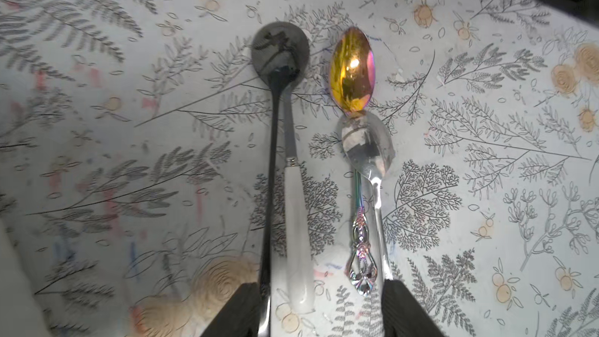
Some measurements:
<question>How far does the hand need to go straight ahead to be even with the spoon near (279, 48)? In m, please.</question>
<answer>0.117 m.</answer>
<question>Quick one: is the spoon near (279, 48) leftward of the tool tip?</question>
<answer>Yes.</answer>
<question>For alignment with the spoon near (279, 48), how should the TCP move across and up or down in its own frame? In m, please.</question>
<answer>Left by 0.025 m, up by 0.068 m.</answer>
